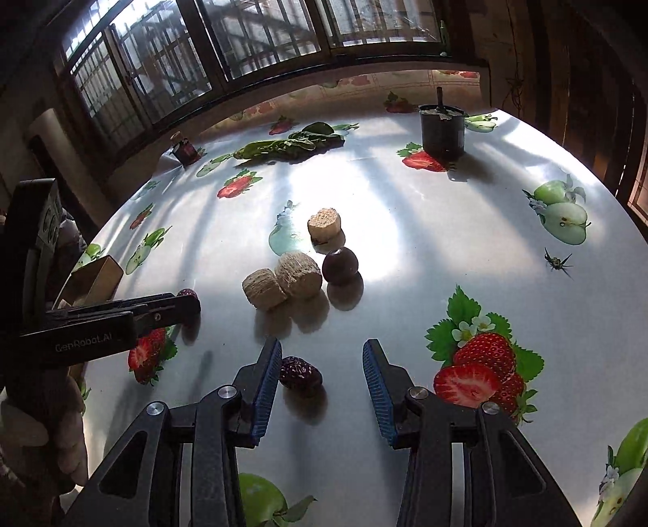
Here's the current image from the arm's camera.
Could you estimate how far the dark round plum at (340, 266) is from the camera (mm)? Around 163 mm.
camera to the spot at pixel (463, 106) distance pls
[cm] Maybe 36.0 cm.
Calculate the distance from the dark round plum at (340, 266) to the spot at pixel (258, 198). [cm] That's roughly 17.7 cm.
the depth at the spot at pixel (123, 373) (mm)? I'd say 172 mm.
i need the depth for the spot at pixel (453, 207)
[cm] Maybe 19.4 cm.
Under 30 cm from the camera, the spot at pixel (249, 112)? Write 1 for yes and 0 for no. 0
